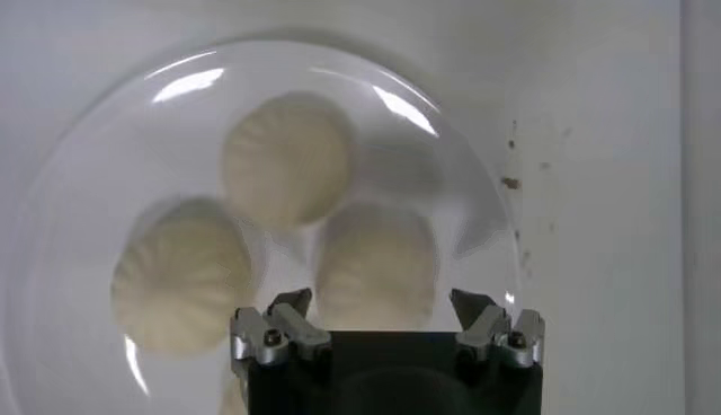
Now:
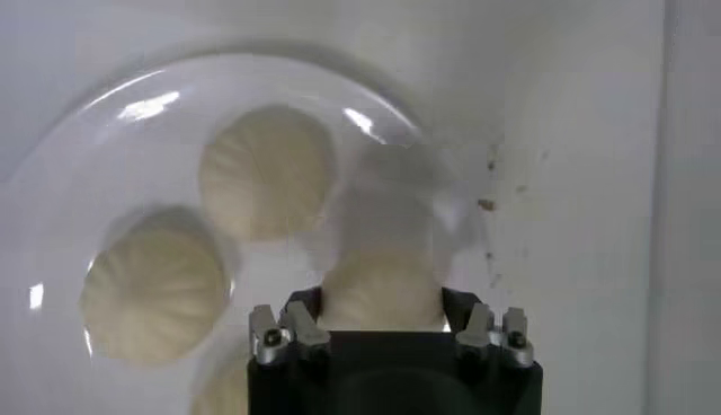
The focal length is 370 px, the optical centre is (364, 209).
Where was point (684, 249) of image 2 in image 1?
out of view
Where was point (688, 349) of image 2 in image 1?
out of view
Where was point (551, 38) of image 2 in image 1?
out of view
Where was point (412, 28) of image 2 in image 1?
out of view
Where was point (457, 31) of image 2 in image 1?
out of view
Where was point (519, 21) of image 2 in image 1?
out of view
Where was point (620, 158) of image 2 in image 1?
out of view
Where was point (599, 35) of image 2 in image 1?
out of view
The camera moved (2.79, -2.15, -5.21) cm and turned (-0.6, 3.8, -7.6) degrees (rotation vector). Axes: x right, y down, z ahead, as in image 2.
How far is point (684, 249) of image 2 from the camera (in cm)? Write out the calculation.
Same point in image 1: out of view, so can't triangulate
Depth by eye: about 32.7 cm
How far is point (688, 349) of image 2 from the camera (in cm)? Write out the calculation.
Same point in image 1: out of view, so can't triangulate
Depth by eye: about 32.8 cm
